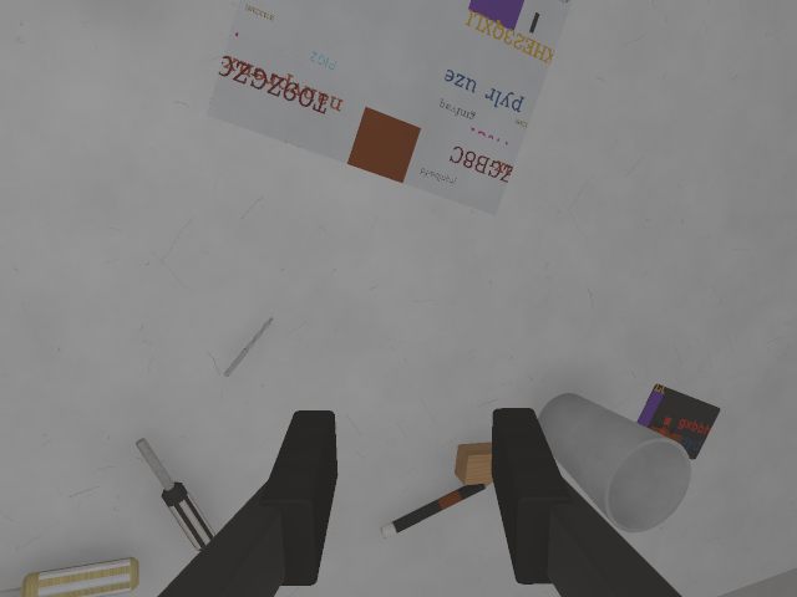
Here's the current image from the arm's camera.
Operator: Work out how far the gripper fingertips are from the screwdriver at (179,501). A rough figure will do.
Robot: 34 cm.
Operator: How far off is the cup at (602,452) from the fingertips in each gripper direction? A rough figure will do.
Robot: Right: 13 cm, down: 15 cm and forward: 28 cm.
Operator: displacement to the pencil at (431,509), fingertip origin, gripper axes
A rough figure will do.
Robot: Right: 2 cm, down: 22 cm and forward: 32 cm.
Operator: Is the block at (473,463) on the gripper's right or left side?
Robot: Right.
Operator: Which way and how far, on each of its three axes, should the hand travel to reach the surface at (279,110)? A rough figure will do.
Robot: Left: 8 cm, up: 8 cm and forward: 29 cm.
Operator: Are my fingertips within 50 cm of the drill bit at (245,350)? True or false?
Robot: True.
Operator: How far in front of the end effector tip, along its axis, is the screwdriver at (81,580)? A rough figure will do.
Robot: 23 cm.
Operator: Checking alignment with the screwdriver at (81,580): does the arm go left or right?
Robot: Left.
